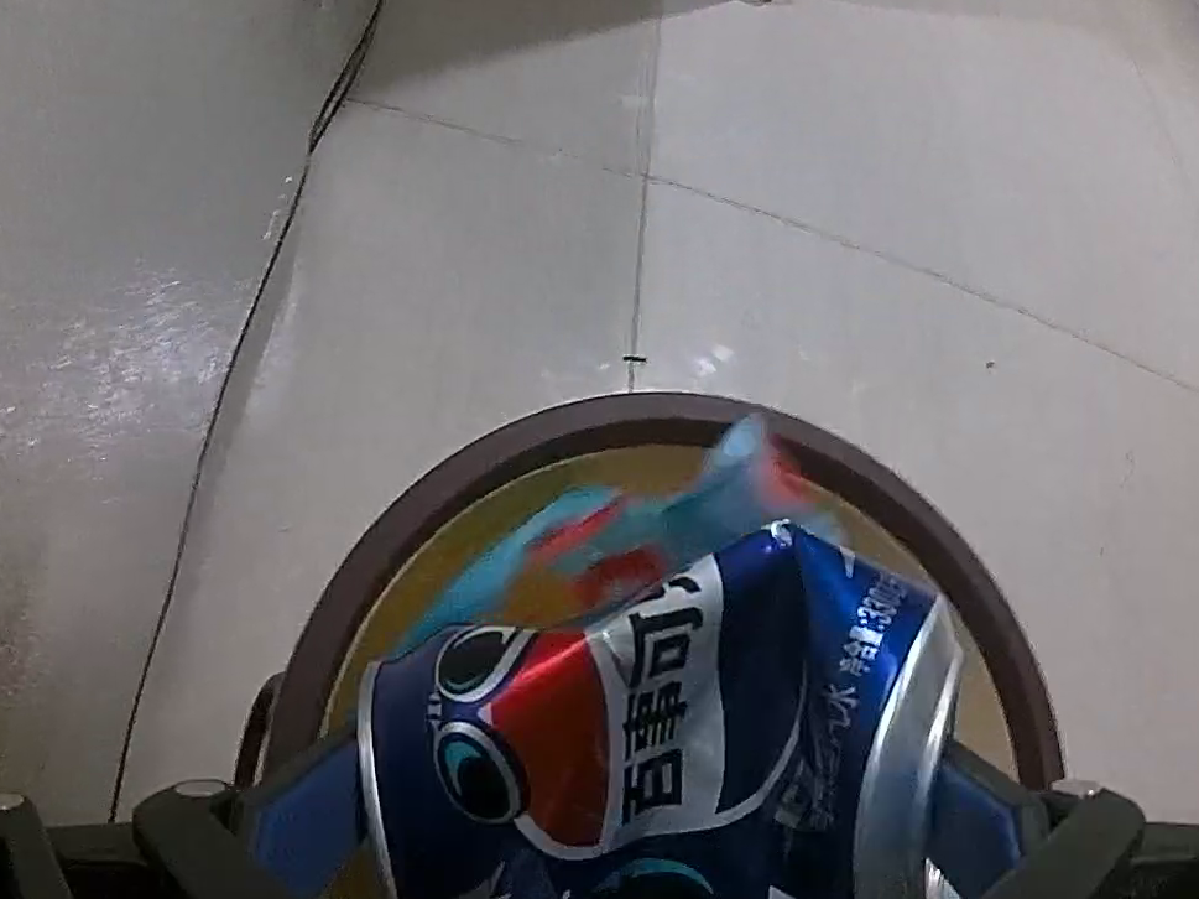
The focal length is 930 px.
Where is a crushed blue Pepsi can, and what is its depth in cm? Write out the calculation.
Position in the image: (693, 780)
Opposite edges: (360, 763), (944, 738)
Span in pixels = √((944 − 360)² + (763 − 738)²) = 585 px
Real span ≈ 8.3 cm
Depth = focal length × real span / span in pixels = 930 × 8.3 / 585 = 13.2 cm
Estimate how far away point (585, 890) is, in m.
0.126
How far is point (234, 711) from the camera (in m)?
0.439
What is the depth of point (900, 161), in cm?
79.2
